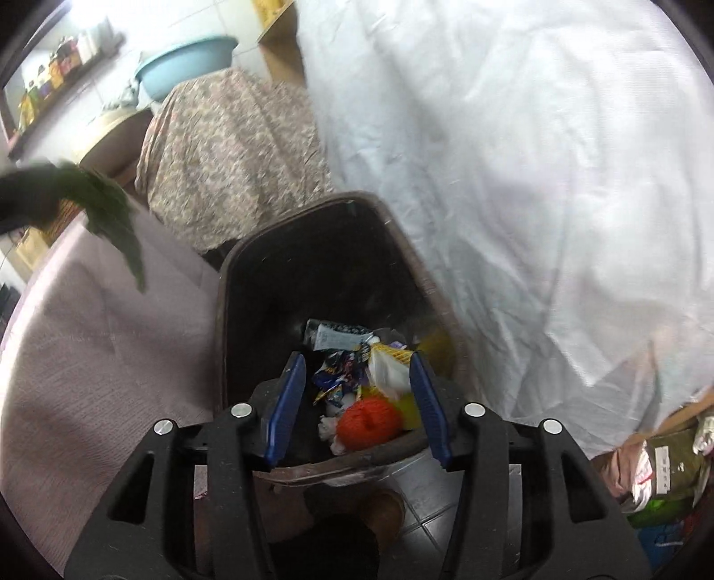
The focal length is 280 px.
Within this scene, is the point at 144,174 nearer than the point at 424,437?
No

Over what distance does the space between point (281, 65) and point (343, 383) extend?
3.954 feet

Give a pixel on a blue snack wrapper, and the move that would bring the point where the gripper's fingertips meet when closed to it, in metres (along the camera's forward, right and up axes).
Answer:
[339, 375], offset (0.288, -0.030, -0.100)

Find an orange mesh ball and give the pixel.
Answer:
(368, 422)

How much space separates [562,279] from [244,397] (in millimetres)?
287

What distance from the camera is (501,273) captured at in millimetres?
212

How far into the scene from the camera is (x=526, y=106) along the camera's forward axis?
120 mm

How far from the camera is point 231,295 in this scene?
0.962 feet

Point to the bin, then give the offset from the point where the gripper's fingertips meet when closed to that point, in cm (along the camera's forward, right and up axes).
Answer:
(357, 196), offset (18.9, -0.2, 14.6)

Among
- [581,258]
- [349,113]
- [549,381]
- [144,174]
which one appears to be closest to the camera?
[581,258]

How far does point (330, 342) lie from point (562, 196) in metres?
0.395

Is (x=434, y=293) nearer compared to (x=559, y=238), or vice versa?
(x=559, y=238)

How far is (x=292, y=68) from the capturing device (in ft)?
2.847

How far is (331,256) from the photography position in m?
0.390

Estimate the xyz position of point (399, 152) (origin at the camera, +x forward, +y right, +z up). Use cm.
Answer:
(33.2, 5.5, 18.1)

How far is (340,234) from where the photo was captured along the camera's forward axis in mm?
365

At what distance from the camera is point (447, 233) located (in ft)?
0.957

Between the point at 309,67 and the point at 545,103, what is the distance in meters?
0.468

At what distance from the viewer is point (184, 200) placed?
0.640 meters

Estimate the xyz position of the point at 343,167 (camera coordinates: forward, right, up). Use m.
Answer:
(0.517, -0.030, 0.243)
